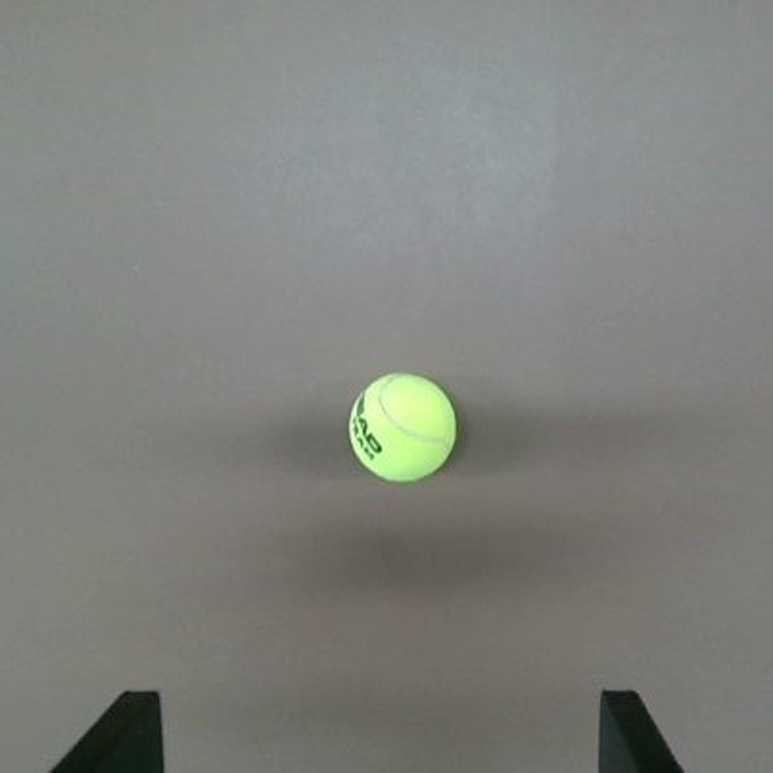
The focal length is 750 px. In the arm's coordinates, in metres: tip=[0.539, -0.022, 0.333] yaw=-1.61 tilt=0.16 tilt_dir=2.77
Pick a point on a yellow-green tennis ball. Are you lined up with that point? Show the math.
Yellow-green tennis ball: at (405, 424)
Spot straight below the gripper: (436, 414)
Error right in the image ≈ -0.018 m
Error up in the image ≈ -0.004 m
Image right, in the arm's axes = (cos(yaw), sin(yaw)) = (cos(-1.61), sin(-1.61)) = (-0.039, -0.999)
Image up, in the arm's axes = (-sin(yaw), cos(yaw)) = (0.999, -0.039)
Move = error right * image right + error up * image up = -0.018 * (-0.039, -0.999) + (-0.004) * (0.999, -0.039) = (-0.003, 0.018) m
New position = tip + move = (0.539, -0.022) + (-0.003, 0.018) = (0.536, -0.004) m
Length of the move = sqrt((-0.003)^2 + 0.018^2) = 0.018 m
Lined up (within 0.02 m)? 0.018 < 0.02, so yes
